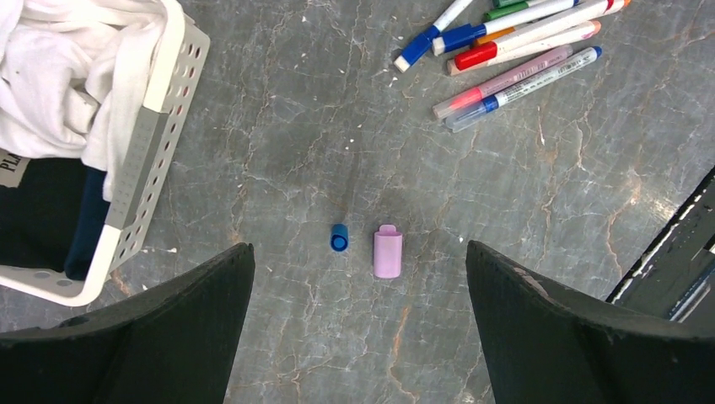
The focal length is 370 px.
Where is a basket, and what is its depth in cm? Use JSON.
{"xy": [33, 281], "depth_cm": 23.8}
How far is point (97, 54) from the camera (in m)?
0.206
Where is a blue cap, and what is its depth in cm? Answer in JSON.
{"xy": [338, 233], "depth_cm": 29.9}
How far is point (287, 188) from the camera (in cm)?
31.2
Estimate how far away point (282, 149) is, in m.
0.304
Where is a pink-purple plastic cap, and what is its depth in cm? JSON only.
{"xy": [388, 237], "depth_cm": 30.8}
